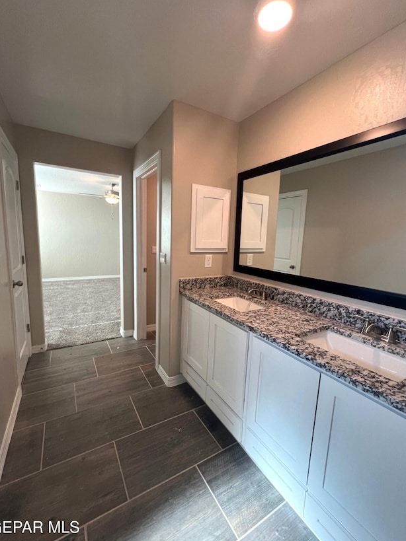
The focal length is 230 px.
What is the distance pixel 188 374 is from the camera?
208 centimetres

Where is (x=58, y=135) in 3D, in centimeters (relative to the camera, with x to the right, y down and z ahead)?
(-155, -145, 246)

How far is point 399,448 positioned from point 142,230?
269 centimetres

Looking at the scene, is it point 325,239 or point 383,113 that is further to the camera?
point 325,239

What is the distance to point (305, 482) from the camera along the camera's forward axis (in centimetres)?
110

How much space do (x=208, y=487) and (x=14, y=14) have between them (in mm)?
2648

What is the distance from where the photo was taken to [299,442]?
111 cm

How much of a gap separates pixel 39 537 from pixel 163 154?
8.10ft

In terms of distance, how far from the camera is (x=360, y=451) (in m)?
0.87

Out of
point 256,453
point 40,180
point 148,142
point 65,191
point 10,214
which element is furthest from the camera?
point 65,191

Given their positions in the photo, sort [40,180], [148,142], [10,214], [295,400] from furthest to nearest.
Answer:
1. [40,180]
2. [148,142]
3. [10,214]
4. [295,400]

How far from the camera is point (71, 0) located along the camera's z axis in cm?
106

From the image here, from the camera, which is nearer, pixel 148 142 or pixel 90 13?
pixel 90 13

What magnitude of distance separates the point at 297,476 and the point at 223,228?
1792 millimetres

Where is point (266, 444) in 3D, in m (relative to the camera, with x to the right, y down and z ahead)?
(0.36, 0.99, 1.32)

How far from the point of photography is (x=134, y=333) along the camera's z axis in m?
3.07

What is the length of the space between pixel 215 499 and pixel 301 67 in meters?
2.55

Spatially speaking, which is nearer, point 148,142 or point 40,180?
point 148,142

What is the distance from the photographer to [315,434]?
103cm

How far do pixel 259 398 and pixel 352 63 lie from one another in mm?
1993

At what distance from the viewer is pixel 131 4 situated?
3.54 feet

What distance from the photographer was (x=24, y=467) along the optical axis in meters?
1.34

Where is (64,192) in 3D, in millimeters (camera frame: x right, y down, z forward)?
(-3619, -2035, 5986)
